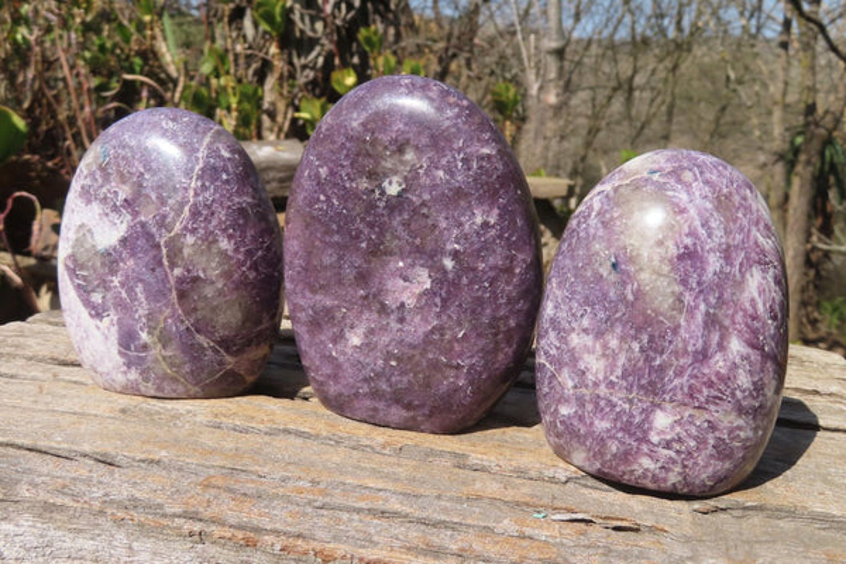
Compute the depth of the small purple lepidolite free form at (412, 257) in camera coordinates. No need to be exact.

Roughly 44cm.

what depth is pixel (162, 403) at
No need to be exact.

Roughly 48cm.

Need depth of pixel (14, 416) from the camera. No need to be exact.

Roughly 45cm.

Any idea how far the small purple lepidolite free form at (412, 257) is from pixel (14, 416)? No need to be exact.

Roughly 16cm.

Please tell me the depth of pixel (358, 341) as seen from the camera. No need to be exact.

Roughly 45cm.

what is distance of pixel (474, 127) to the camera
No need to be exact.

Roughly 44cm.

Now find how far pixel (474, 127) is from pixel (358, 341). No need to be exact.

Roughly 9cm.

